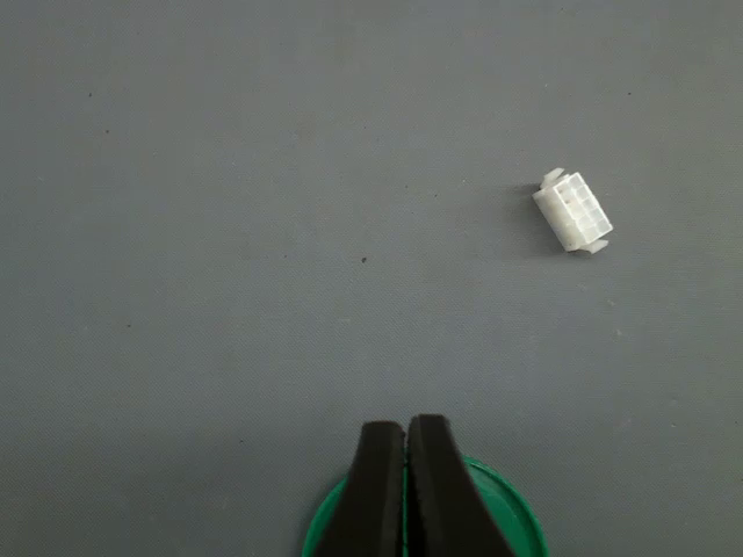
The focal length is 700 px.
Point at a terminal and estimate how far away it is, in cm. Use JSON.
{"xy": [574, 214], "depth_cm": 23.7}
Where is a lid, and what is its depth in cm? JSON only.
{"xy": [511, 522], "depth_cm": 25.4}
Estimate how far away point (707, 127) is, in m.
0.256
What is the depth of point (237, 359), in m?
0.258
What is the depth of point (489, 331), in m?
0.257
